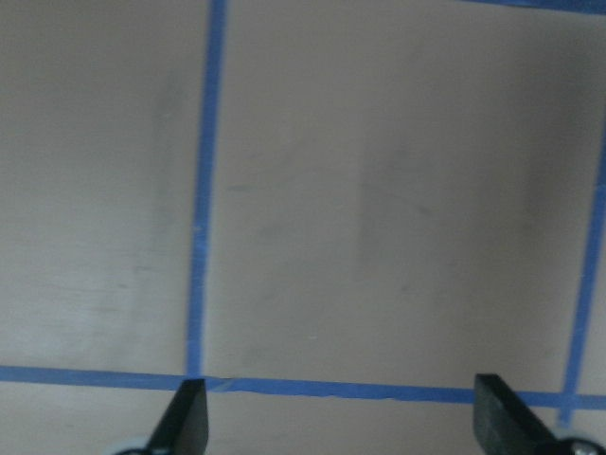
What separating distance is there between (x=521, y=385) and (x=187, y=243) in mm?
227

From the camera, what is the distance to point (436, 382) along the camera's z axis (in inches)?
10.91

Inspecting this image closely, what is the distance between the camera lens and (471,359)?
0.28 meters

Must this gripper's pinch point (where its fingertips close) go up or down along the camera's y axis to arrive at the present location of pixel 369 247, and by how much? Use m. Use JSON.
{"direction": "up", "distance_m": 0.045}

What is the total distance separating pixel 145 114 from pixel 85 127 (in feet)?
0.11

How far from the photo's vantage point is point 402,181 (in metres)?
0.26

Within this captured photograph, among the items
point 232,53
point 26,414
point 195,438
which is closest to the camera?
point 195,438

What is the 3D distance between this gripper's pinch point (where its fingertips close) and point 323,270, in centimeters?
11.0

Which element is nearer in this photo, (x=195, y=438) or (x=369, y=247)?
(x=195, y=438)

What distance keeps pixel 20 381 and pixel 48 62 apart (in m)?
0.19

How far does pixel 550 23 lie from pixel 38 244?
325mm

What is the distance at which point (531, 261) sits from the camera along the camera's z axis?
270mm

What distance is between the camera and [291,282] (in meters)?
0.27

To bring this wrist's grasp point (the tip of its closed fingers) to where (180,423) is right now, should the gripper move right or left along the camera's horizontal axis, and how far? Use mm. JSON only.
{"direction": "left", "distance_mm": 45}

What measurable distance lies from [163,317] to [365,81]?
18.3 cm

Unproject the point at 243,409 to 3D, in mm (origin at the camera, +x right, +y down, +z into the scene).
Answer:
(-38, 113, 274)

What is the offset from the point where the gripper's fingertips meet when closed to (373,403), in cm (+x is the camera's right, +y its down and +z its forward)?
(3.1, 5.3, 11.7)

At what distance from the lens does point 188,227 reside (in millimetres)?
259

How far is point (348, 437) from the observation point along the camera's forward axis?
279 millimetres

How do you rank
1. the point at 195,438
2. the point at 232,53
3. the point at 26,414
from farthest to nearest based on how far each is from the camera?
1. the point at 26,414
2. the point at 232,53
3. the point at 195,438

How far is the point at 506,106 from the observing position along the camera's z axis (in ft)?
0.85

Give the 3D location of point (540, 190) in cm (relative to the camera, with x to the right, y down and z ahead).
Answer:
(14.2, -2.3, 26.5)

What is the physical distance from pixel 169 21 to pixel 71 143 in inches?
3.49

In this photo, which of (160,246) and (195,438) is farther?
(160,246)

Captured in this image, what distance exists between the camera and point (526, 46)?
0.836 feet

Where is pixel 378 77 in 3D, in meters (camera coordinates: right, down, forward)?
(0.042, -0.086, 0.254)

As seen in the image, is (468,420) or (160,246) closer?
(160,246)
